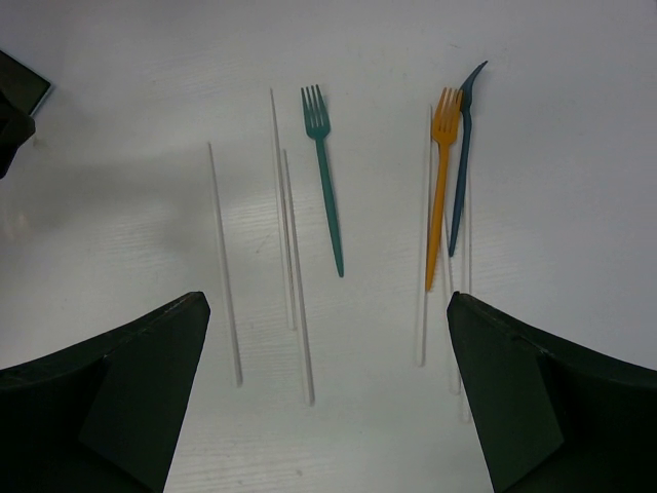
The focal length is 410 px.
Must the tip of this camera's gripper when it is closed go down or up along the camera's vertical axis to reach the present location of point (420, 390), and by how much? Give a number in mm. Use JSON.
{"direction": "down", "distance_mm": 102}

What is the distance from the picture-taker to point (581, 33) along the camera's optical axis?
14.16 inches

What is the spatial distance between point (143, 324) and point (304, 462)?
290mm

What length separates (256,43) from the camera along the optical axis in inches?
15.96

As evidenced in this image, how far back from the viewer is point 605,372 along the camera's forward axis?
0.07m

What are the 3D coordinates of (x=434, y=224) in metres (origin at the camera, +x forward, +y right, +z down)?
(0.350, 0.095, -0.018)

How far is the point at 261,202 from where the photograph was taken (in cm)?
38.1

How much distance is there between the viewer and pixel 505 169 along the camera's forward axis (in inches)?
13.89

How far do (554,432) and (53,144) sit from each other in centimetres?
49.8

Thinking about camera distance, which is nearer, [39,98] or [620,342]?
[620,342]

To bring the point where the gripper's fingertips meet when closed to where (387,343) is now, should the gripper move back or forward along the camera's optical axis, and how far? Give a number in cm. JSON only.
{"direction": "forward", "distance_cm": 19.9}

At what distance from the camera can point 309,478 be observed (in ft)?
1.12

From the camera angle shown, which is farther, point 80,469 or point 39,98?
point 39,98

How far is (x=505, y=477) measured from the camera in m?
0.10

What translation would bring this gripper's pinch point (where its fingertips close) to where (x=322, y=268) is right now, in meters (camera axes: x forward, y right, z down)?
(0.216, -0.002, 0.000)

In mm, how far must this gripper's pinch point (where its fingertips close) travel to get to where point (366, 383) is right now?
223

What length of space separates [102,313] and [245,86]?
0.861 ft

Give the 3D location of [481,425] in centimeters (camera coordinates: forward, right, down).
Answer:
(11.6, 4.5, 5.2)

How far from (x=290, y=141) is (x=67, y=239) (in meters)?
0.25

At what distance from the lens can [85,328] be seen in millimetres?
389

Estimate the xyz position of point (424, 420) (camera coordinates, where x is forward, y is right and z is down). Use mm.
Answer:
(336, 83, 147)

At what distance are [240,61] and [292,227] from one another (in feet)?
0.59

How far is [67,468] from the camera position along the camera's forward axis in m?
0.07

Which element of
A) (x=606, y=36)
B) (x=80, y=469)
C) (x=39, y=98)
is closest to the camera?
(x=80, y=469)

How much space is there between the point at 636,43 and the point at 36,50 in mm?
601

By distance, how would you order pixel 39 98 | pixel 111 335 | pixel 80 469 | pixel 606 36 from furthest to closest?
pixel 39 98, pixel 606 36, pixel 111 335, pixel 80 469
